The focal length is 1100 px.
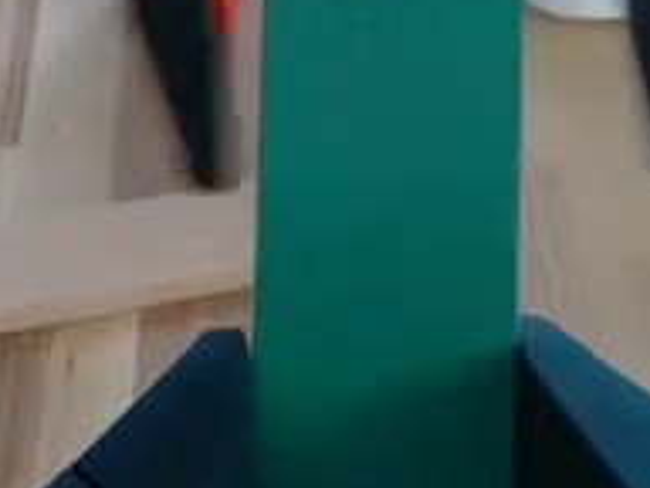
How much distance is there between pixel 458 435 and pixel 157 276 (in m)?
0.23

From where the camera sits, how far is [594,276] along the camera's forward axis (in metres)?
0.34

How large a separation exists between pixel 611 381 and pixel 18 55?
32.6cm

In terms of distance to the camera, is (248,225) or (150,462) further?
(248,225)

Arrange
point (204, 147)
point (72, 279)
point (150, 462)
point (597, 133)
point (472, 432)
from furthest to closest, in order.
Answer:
point (597, 133) > point (72, 279) > point (204, 147) > point (472, 432) > point (150, 462)

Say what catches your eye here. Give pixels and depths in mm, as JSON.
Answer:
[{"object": "long green block", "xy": [384, 218], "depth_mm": 97}]

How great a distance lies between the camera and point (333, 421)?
0.312 ft

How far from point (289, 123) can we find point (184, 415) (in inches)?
1.08

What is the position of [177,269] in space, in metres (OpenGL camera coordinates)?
(-0.044, -0.007, -0.322)

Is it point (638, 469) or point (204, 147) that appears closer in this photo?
point (638, 469)

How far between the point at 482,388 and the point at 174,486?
0.03 metres

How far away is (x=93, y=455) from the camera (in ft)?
0.25

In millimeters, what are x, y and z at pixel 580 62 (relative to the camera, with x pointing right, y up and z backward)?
(88, 63, -386)

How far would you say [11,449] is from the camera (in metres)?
0.30

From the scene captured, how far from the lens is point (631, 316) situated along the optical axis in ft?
1.08

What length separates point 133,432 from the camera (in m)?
0.08

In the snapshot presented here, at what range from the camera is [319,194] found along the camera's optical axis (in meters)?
0.10

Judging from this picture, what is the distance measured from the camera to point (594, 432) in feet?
0.27
